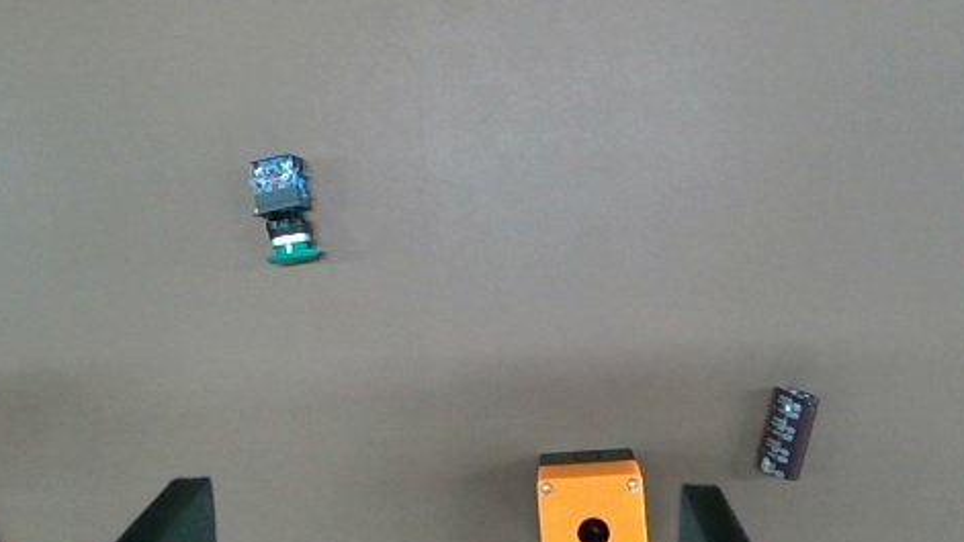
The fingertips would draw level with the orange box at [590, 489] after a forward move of 14 inches.
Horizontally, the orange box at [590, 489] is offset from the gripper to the right.
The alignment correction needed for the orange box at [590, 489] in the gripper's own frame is 3 inches right and 7 inches down.
